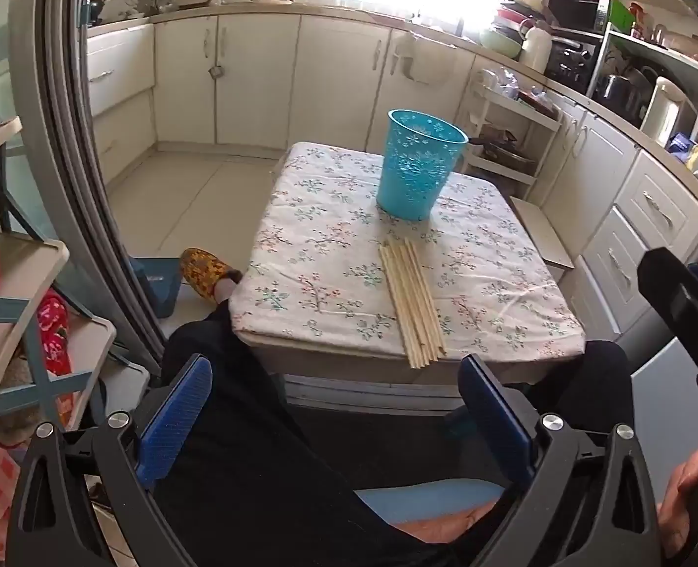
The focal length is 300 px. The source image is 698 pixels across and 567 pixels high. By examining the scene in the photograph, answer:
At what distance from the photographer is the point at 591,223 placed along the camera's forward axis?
77.5cm

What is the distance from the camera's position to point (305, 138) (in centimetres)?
128.6

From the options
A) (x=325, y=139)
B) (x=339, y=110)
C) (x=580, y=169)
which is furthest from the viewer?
(x=325, y=139)

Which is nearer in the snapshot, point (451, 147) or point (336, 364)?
point (336, 364)

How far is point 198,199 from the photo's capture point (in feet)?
3.61

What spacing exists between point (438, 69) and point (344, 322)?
1.09 metres

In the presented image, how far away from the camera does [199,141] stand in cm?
128.0

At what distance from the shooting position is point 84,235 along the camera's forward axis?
0.32 meters

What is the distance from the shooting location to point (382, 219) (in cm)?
48.7

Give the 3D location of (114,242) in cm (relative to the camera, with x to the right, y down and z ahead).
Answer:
(-39.3, -6.5, 39.4)

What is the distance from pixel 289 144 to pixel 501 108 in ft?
3.27

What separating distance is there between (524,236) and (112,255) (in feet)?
2.51

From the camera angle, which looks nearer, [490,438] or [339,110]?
[490,438]

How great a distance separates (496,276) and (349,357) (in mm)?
280

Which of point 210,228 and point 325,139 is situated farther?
point 325,139

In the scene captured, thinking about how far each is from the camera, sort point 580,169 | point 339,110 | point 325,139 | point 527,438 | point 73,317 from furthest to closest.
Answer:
point 325,139
point 339,110
point 580,169
point 73,317
point 527,438

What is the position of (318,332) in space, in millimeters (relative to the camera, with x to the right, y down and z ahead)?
(-32, 52, 316)

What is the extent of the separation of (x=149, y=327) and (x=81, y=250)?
0.26m

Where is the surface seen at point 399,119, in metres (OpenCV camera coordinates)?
(0.088, -0.276, 0.457)

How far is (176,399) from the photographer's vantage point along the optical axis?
0.265ft

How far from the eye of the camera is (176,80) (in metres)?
1.01

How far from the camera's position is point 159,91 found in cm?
104.0

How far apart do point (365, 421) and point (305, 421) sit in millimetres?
144
